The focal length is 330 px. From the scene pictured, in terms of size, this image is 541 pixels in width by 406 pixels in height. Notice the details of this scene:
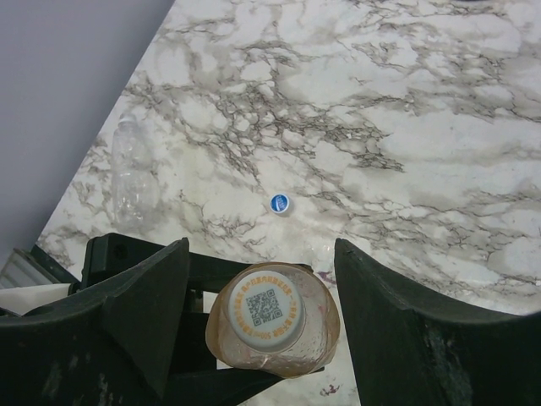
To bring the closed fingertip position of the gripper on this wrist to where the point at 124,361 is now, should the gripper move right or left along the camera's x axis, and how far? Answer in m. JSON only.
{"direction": "left", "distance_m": 0.033}

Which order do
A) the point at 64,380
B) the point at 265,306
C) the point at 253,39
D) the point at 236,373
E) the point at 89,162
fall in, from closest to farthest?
the point at 64,380 → the point at 265,306 → the point at 236,373 → the point at 253,39 → the point at 89,162

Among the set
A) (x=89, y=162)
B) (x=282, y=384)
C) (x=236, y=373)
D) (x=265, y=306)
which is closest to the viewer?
(x=265, y=306)

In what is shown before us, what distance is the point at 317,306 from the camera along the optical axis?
6.58 inches

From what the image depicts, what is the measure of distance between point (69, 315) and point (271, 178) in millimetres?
432

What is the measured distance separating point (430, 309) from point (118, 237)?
15.6 centimetres

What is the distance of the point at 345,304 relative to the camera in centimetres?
12.5

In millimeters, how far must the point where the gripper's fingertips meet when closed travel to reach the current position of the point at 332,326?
59

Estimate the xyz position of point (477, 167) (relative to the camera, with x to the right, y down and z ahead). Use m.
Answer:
(0.251, -0.046, 0.404)

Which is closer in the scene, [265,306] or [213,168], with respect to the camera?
[265,306]

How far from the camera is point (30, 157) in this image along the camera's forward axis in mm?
599

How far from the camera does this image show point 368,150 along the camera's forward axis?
45.6cm

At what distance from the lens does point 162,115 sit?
0.60 meters

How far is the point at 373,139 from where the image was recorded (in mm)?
458

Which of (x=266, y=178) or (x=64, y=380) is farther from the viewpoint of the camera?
(x=266, y=178)

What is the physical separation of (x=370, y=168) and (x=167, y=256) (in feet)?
1.23

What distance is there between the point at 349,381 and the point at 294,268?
0.29m

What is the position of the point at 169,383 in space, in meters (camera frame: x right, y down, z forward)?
(-0.051, 0.088, 0.162)

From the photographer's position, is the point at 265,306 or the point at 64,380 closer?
the point at 64,380

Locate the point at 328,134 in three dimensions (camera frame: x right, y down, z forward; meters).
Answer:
(0.080, -0.104, 0.483)

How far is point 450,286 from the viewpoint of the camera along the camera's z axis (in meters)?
0.38

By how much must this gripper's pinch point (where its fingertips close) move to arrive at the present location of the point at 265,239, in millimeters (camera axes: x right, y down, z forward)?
(-5, 29, 324)

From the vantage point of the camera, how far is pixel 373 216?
1.414 feet

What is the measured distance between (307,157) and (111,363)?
1.406 ft

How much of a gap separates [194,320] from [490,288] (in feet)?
1.09

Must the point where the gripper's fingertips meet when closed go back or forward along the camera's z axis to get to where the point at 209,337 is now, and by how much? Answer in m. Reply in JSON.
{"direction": "forward", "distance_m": 0.021}

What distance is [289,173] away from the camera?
0.49 meters
